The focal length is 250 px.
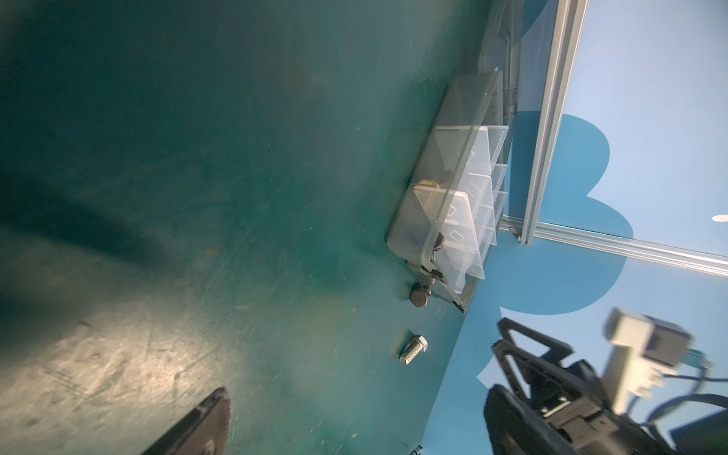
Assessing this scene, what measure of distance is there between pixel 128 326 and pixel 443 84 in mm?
294

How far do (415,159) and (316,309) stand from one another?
163 millimetres

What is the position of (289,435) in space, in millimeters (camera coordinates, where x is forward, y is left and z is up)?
(214, 59, -157)

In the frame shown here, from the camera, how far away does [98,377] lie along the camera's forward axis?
101mm

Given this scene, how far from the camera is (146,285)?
10.6cm

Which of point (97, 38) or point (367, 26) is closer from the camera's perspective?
point (97, 38)

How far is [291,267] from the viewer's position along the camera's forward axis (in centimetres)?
16.5

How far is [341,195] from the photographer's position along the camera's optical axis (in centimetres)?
18.4

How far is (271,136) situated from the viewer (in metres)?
0.13

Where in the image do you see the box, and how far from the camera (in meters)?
(410, 220), 0.243 meters

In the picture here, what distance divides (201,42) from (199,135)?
32 millimetres

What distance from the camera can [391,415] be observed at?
16.58 inches

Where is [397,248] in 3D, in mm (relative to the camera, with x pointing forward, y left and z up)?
(246, -36, -11)

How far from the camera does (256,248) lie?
5.57 inches

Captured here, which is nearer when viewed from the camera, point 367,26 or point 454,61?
point 367,26

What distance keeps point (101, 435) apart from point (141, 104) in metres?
0.13

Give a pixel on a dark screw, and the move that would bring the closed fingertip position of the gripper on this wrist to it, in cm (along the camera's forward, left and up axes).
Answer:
[419, 295], offset (24.5, -7.9, -2.4)

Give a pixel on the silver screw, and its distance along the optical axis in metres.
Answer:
(413,349), 0.379 metres

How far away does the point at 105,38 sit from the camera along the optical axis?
0.08 metres
